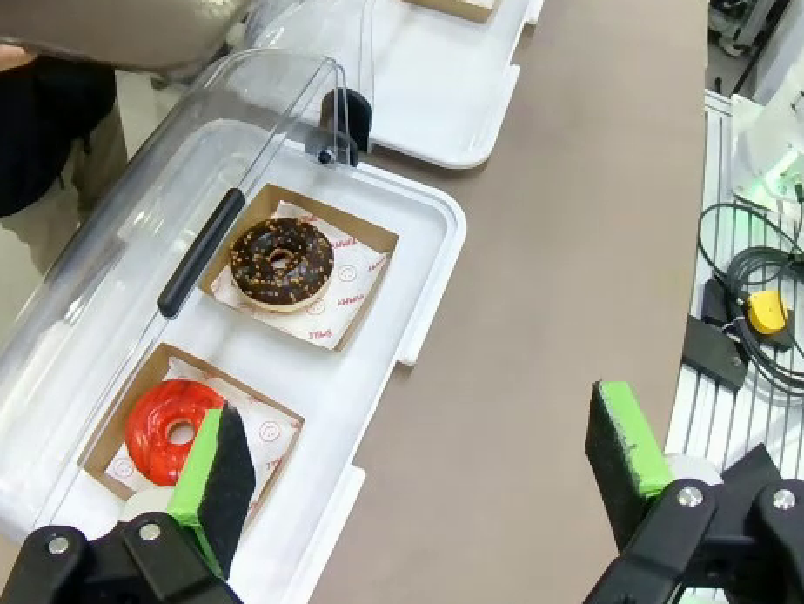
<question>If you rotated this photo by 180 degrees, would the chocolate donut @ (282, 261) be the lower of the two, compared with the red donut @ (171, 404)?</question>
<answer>yes</answer>
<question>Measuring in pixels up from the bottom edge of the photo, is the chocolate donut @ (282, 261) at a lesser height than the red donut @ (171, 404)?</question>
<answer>no</answer>
